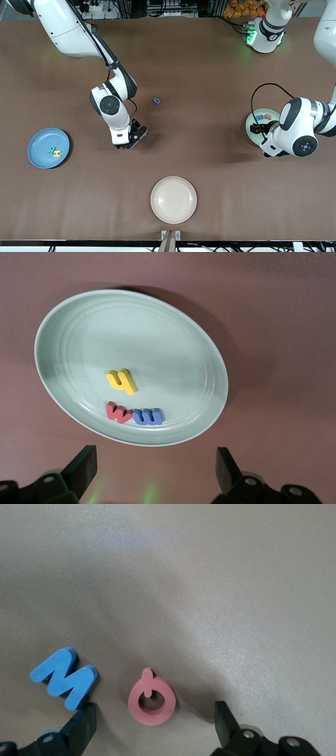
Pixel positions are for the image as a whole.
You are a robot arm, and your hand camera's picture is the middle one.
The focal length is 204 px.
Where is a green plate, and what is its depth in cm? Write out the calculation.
Position in the image: (67, 335)
Edges: (41, 322), (221, 413)
Apparent size = √((221 − 41)² + (413 − 322)²) = 202 px
Physical size ≈ 18.8 cm
Depth = focal length × physical size / apparent size = 204 × 18.8 / 202 = 19.0 cm
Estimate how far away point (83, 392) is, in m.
0.255
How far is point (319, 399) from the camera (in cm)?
22.2
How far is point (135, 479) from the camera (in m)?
0.399
